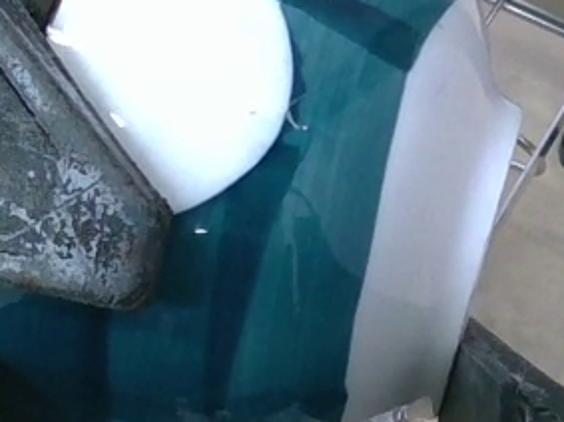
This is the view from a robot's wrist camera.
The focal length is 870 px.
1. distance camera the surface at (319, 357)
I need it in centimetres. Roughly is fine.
around 11 centimetres
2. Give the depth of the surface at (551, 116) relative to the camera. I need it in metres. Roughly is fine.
around 0.30 metres
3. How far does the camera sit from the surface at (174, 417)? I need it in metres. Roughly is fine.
around 0.11 metres
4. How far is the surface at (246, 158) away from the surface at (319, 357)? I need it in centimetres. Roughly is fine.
around 3 centimetres
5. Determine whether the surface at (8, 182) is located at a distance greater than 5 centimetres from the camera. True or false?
true
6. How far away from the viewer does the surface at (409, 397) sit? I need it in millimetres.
around 126 millimetres
